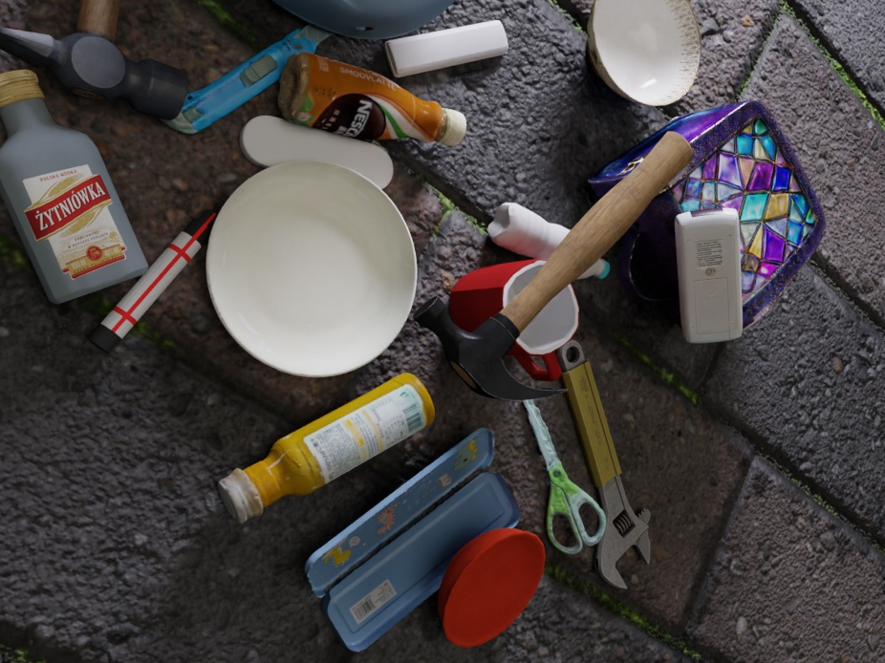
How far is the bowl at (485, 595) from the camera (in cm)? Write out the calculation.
Edge pixels: (538, 536), (443, 631)
Actual span parallel to the image plane ≈ 12.5 cm
Apparent span = √((538 - 443)² + (631 - 536)²) = 134 px
Focal length ≈ 880 px
Depth = focal length · actual span / apparent span = 880 · 12.5 / 134 = 82.1 cm
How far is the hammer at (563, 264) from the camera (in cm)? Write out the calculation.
Edge pixels: (425, 328), (688, 143)
Actual span parallel to the image plane ≈ 28.3 cm
Apparent span = √((688 - 425)² + (328 - 143)²) = 322 px
Depth = focal length · actual span / apparent span = 880 · 28.3 / 322 = 77.3 cm
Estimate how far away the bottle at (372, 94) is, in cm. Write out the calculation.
Edge pixels: (279, 81), (467, 127)
Actual span parallel to the image plane ≈ 17.0 cm
Apparent span = √((467 - 279)² + (127 - 81)²) = 194 px
Depth = focal length · actual span / apparent span = 880 · 17.0 / 194 = 77.1 cm
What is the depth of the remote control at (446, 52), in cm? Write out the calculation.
Edge pixels: (388, 59), (507, 36)
Actual span parallel to the image plane ≈ 11.5 cm
Apparent span = √((507 - 388)² + (59 - 36)²) = 121 px
Depth = focal length · actual span / apparent span = 880 · 11.5 / 121 = 83.6 cm
